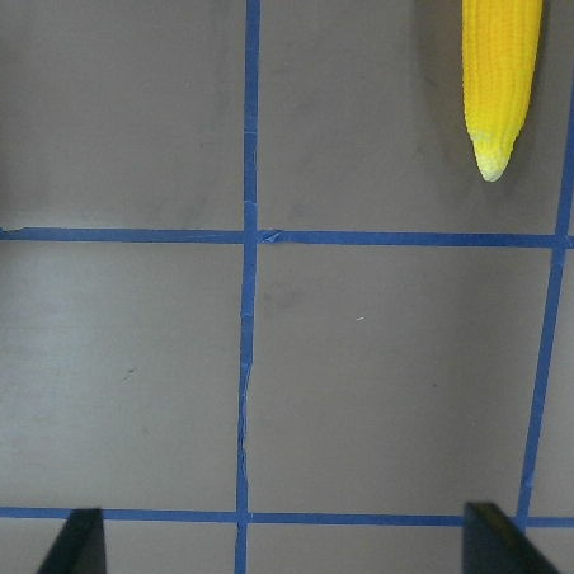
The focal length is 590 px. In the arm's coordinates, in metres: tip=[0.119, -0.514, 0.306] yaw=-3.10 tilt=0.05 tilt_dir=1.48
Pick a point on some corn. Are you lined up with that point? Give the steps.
Corn: pixel (500, 28)
Where the gripper would land: (256, 321)
Gap right in the picture ≈ 0.159 m
Gap up in the picture ≈ 0.198 m
Picture right, in the arm's axes = (cos(yaw), sin(yaw)) = (cos(-3.10), sin(-3.10)) = (-0.999, -0.042)
Picture up, in the arm's axes = (-sin(yaw), cos(yaw)) = (0.042, -0.999)
Move = gap right × picture right + gap up × picture up = 0.159 × (-0.999, -0.042) + 0.198 × (0.042, -0.999) = (-0.151, -0.204) m
Goal = tip + move = (0.119, -0.514) + (-0.151, -0.204) = (-0.032, -0.718) m
Distance to move = √((-0.151)² + (-0.204)²) = 0.254 m
Lined up (within 0.02 m)? 0.254 ≥ 0.02, so no
